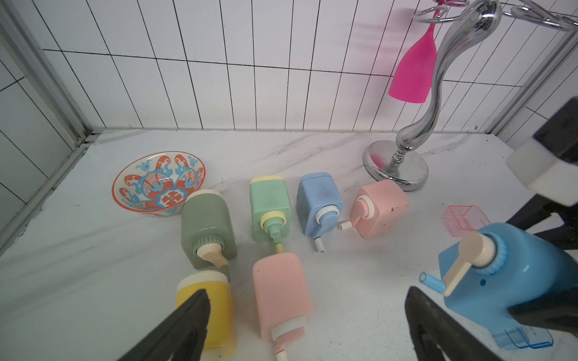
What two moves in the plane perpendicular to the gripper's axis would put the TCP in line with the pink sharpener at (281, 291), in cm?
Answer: 1.7 cm to the left and 9.2 cm down
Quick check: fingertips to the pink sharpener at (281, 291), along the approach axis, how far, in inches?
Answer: 2.7 in
